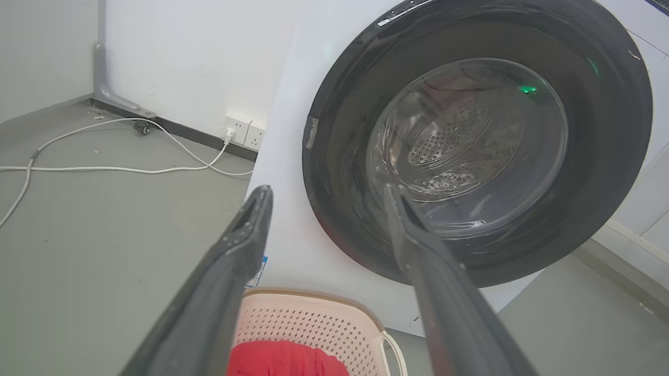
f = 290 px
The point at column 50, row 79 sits 85 cm from the camera.
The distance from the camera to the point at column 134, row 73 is 105 cm.
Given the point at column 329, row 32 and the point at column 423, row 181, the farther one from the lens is the point at column 423, row 181.
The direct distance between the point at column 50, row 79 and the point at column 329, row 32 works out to 102 cm.
